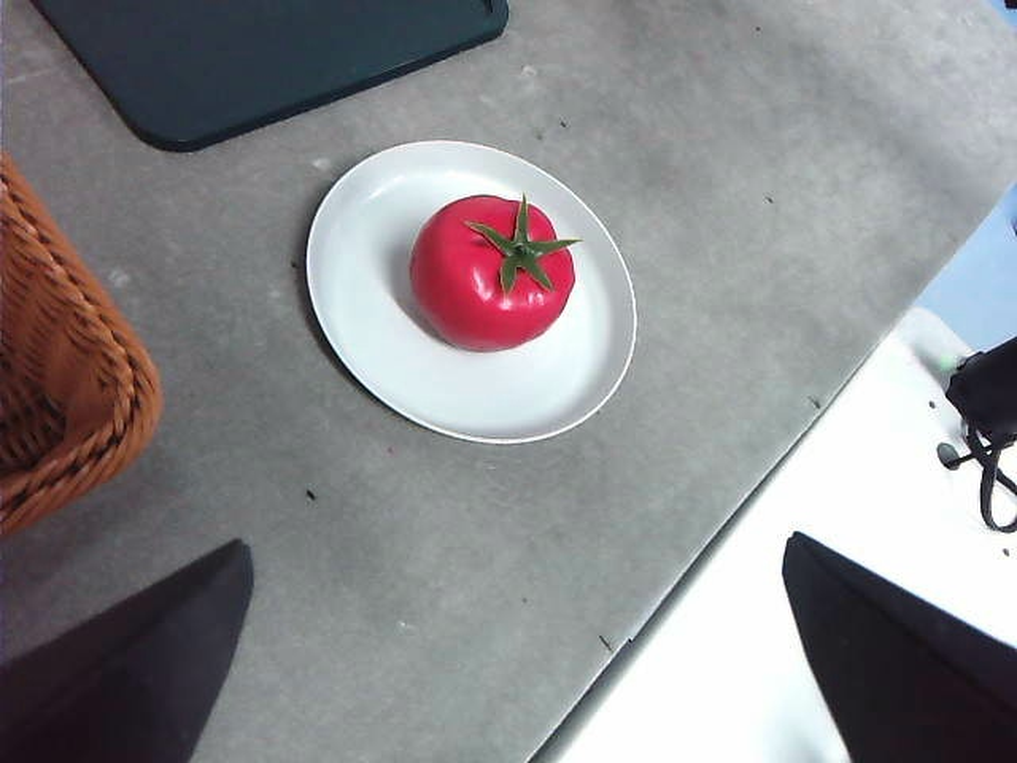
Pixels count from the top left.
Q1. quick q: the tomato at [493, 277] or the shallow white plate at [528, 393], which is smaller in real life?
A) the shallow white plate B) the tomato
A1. B

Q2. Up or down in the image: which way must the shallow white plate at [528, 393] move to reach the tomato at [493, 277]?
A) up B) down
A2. A

